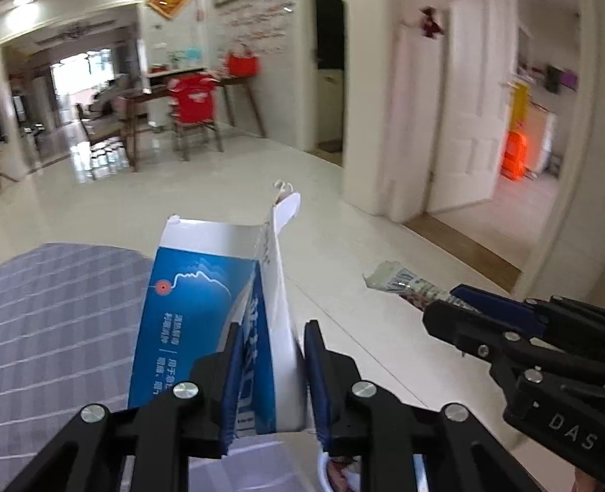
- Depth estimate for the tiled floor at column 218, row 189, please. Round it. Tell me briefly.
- Looks like 7 ft.
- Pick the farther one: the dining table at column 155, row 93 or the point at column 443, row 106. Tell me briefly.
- I think the dining table at column 155, row 93.
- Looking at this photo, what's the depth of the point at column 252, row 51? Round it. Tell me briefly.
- Looks like 9 ft.
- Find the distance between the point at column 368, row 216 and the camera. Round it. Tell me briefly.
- Its depth is about 6 ft.
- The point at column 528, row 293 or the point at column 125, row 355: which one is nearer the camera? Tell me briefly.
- the point at column 125, row 355
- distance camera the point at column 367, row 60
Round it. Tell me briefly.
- The point at column 367, row 60 sits about 4 ft away.
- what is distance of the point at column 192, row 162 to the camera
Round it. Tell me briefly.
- Approximately 8 ft.
